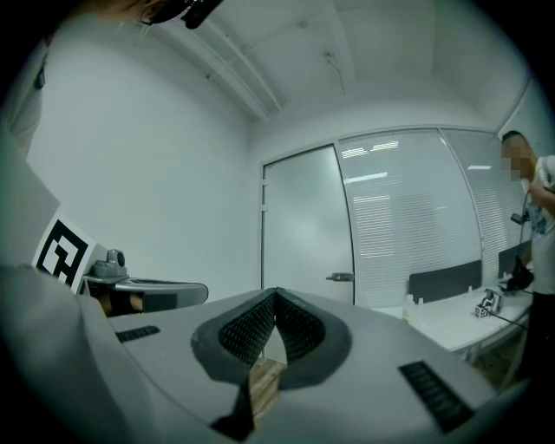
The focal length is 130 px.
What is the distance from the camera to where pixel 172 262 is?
81.6cm

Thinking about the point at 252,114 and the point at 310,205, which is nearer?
the point at 310,205

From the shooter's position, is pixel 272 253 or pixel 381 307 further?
pixel 272 253

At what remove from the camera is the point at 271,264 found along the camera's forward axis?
1.335 m

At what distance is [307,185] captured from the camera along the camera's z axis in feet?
4.334

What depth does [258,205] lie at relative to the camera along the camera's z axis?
1.533 metres

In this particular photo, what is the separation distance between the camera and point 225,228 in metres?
1.344

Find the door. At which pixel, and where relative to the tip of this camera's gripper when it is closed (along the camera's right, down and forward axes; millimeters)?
[308,233], offset (300, 46, 1111)

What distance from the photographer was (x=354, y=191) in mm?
1064

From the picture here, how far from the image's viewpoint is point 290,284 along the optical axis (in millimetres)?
1193

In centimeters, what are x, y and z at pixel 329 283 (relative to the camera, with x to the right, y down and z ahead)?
(45.5, 51.8, 102.8)

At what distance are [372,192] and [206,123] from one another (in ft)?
6.257

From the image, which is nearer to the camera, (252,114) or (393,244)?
(393,244)

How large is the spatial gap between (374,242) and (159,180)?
178.4 cm

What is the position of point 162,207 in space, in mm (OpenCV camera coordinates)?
(-876, -119, 806)

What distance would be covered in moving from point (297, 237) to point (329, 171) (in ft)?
2.448

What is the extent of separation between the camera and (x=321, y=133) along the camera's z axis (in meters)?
1.327

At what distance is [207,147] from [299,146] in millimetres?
1057
